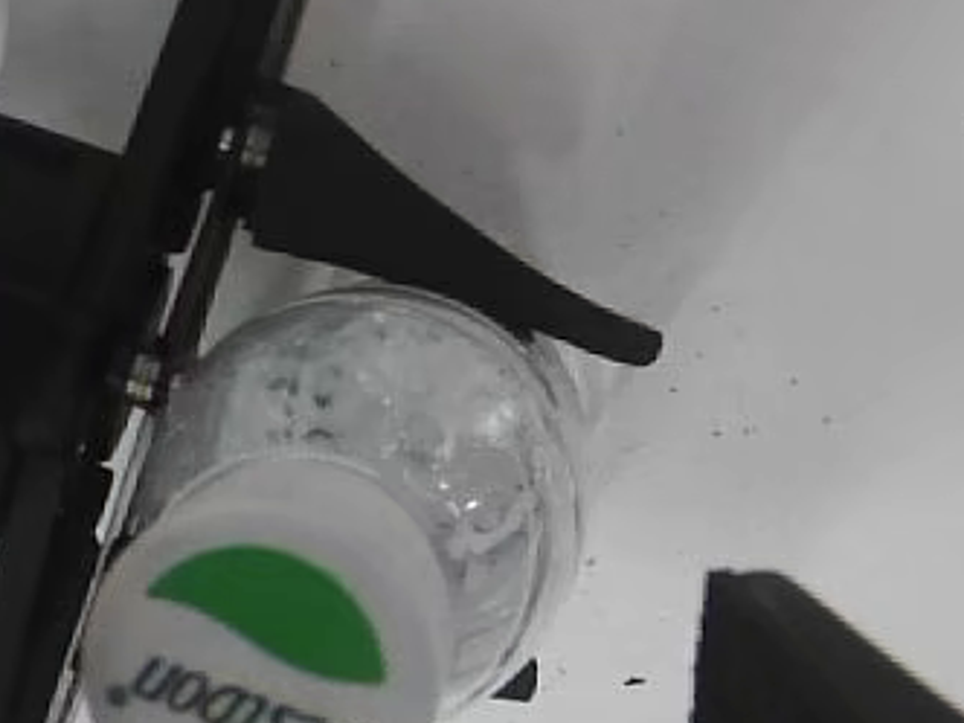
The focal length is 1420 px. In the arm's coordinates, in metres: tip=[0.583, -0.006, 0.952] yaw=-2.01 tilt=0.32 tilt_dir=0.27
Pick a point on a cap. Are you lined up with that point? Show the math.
Cap: at (262, 648)
Going straight down, the gripper lands at: (326, 684)
Gap right in the picture ≈ -0.005 m
Gap up in the picture ≈ 0.004 m
Picture right, in the arm's axes = (cos(yaw), sin(yaw)) = (cos(-2.01), sin(-2.01)) = (-0.425, -0.905)
Picture up, in the arm's axes = (-sin(yaw), cos(yaw)) = (0.905, -0.425)
Move = gap right · picture right + gap up · picture up = -0.005 · (-0.425, -0.905) + 0.004 · (0.905, -0.425) = (0.006, 0.003) m
New position = tip + move = (0.583, -0.006) + (0.006, 0.003) = (0.589, -0.003) m
Length of the move = √(0.006² + 0.003²) = 0.007 m
Lined up (within 0.02 m)? 0.007 < 0.02, so yes
